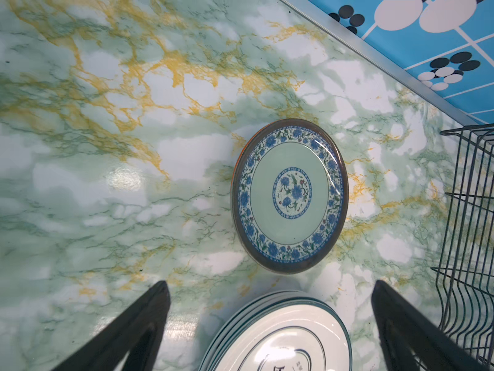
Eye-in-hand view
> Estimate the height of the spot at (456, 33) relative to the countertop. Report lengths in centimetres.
5.9 centimeters
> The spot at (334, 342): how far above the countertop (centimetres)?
3.8 centimeters
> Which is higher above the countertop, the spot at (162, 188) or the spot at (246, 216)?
the spot at (246, 216)
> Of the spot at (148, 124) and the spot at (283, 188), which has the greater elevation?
the spot at (283, 188)
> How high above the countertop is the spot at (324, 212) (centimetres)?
2.3 centimeters
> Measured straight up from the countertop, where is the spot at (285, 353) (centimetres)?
3.0 centimeters
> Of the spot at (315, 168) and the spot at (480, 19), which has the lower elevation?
the spot at (315, 168)
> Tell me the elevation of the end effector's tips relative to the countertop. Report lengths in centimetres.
14.5 centimeters
